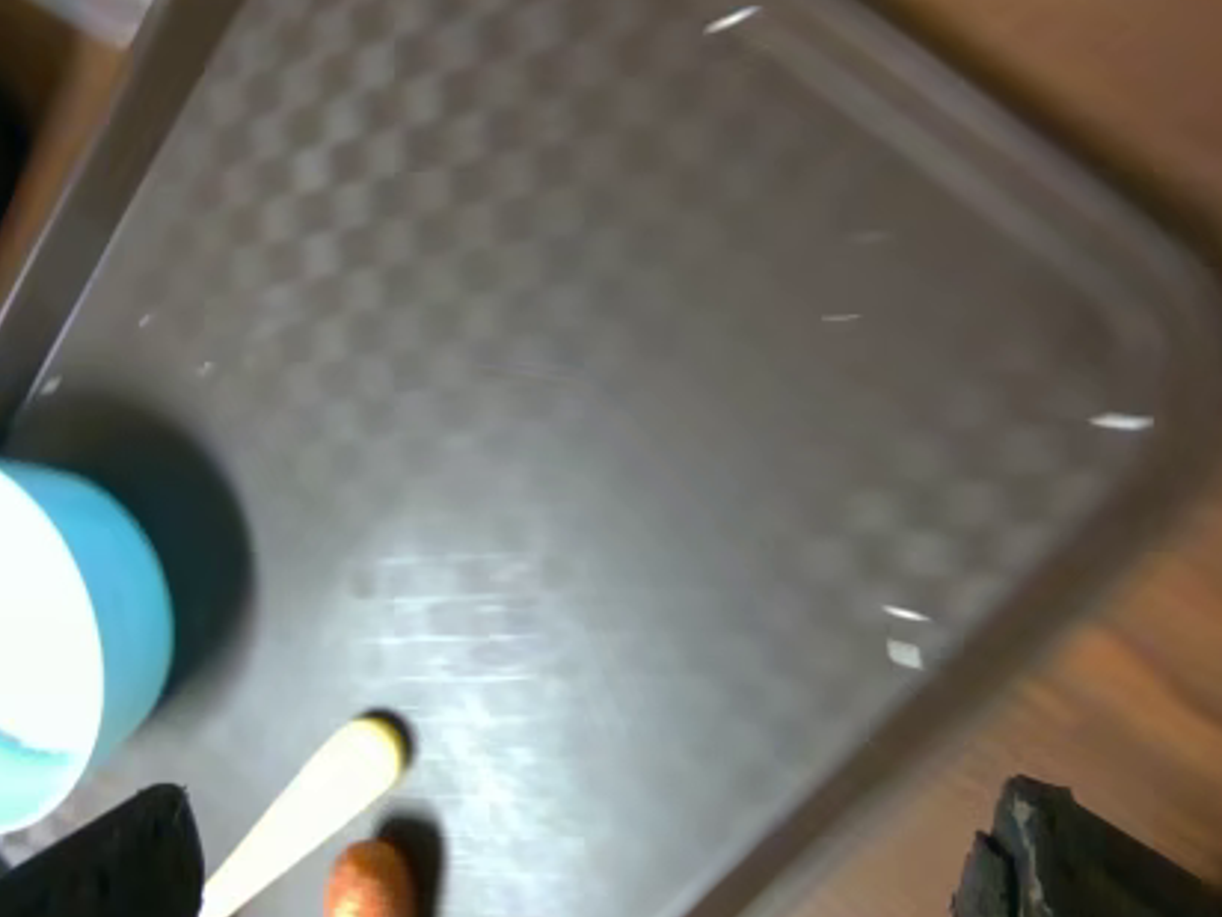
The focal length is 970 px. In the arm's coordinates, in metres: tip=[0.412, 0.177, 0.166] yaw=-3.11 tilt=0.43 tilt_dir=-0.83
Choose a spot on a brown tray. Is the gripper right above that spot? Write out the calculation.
Brown tray: pixel (639, 384)
Going straight down, the gripper lands at: (763, 575)
Gap right in the image ~ -0.034 m
Gap up in the image ~ 0.051 m
Image right, in the arm's axes = (cos(yaw), sin(yaw)) = (cos(-3.11), sin(-3.11)) = (-1.000, -0.032)
Image up, in the arm's axes = (-sin(yaw), cos(yaw)) = (0.032, -1.000)
Move = gap right * image right + gap up * image up = -0.034 * (-1.000, -0.032) + 0.051 * (0.032, -1.000) = (0.036, -0.050) m
Target = tip + move = (0.412, 0.177) + (0.036, -0.050) = (0.448, 0.127) m
Distance to move = sqrt(0.036**2 + (-0.050)**2) = 0.062 m
Lined up (within 0.02 m)? 0.062 >= 0.02, so no
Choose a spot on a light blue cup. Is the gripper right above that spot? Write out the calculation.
Light blue cup: pixel (7, 529)
Going straight down, the gripper lands at: (763, 575)
Gap right in the image ~ -0.259 m
Gap up in the image ~ 0.003 m
Image right, in the arm's axes = (cos(yaw), sin(yaw)) = (cos(-3.11), sin(-3.11)) = (-1.000, -0.032)
Image up, in the arm's axes = (-sin(yaw), cos(yaw)) = (0.032, -1.000)
Move = gap right * image right + gap up * image up = -0.259 * (-1.000, -0.032) + 0.003 * (0.032, -1.000) = (0.259, 0.005) m
Target = tip + move = (0.412, 0.177) + (0.259, 0.005) = (0.671, 0.182) m
Distance to move = sqrt(0.259**2 + 0.005**2) = 0.259 m
Lined up (within 0.02 m)? 0.259 >= 0.02, so no
